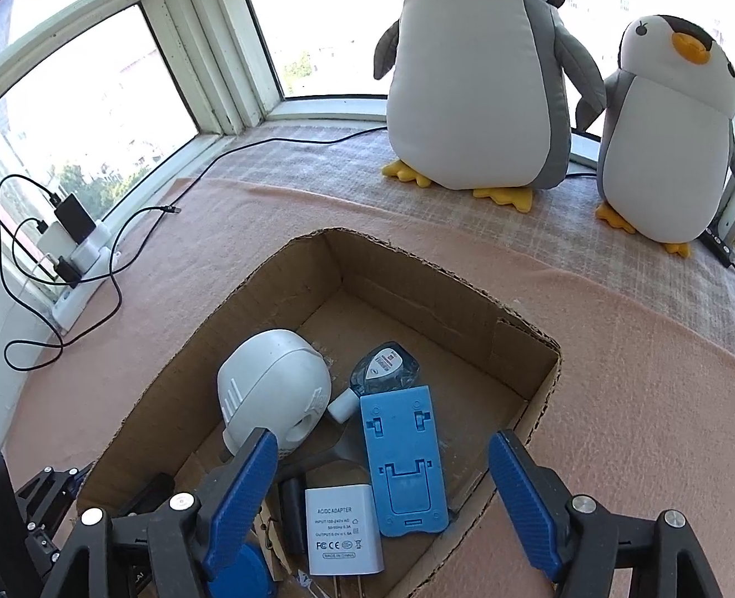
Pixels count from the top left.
1. Tell me the distance from the viewpoint to pixel (446, 572). Tell me briefly.
Along the camera's viewing axis, pixel (446, 572) is 13.3 centimetres out.
2. Checking: how far is pixel (346, 47) from pixel (162, 392)? Tell me briefly.
Taking depth into account, pixel (346, 47) and pixel (162, 392) are 47.6 centimetres apart.
3. Please give distance of pixel (446, 572) from pixel (104, 299). Tell me briefly.
Pixel (446, 572) and pixel (104, 299) sit about 45.1 centimetres from each other.
